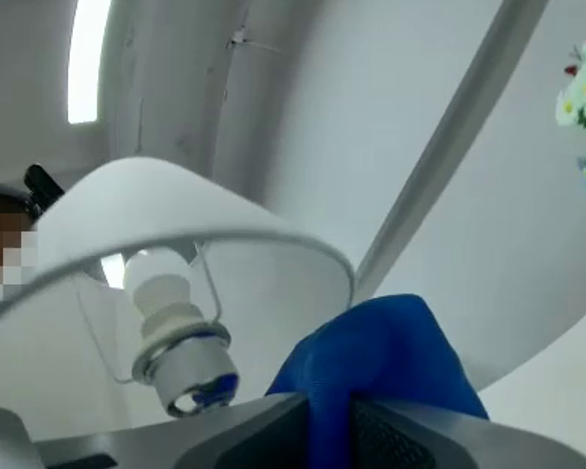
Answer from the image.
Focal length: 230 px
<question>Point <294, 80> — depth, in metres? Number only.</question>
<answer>1.866</answer>
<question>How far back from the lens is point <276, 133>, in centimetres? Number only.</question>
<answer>215.9</answer>
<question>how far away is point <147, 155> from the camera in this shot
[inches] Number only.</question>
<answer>84.0</answer>
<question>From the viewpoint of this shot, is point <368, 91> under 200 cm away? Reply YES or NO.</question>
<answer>YES</answer>
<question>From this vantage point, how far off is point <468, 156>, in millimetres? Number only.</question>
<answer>1027</answer>
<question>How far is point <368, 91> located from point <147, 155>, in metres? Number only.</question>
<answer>2.028</answer>
